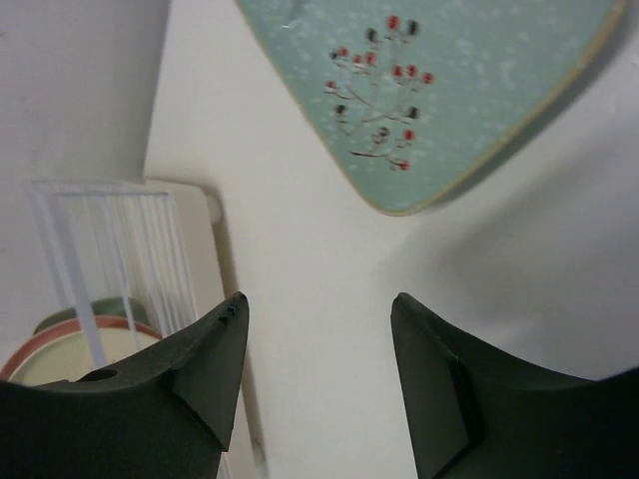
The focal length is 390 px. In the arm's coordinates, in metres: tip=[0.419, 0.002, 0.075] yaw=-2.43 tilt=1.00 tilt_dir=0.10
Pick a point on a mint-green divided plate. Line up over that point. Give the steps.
Mint-green divided plate: pixel (413, 89)
Where the gripper would land: (451, 253)
Error right in the image ≈ -0.021 m
Error up in the image ≈ 0.077 m
Image right, in the arm's axes = (cos(yaw), sin(yaw)) = (cos(-2.43), sin(-2.43)) = (-0.757, -0.653)
Image up, in the arm's axes = (-sin(yaw), cos(yaw)) = (0.653, -0.757)
Move = error right * image right + error up * image up = -0.021 * (-0.757, -0.653) + 0.077 * (0.653, -0.757) = (0.066, -0.045) m
Target = tip + move = (0.419, 0.002) + (0.066, -0.045) = (0.485, -0.043) m
Length of the move = sqrt(0.066^2 + (-0.045)^2) = 0.080 m
Lined up before the move (within 0.02 m)? 0.080 >= 0.02, so no
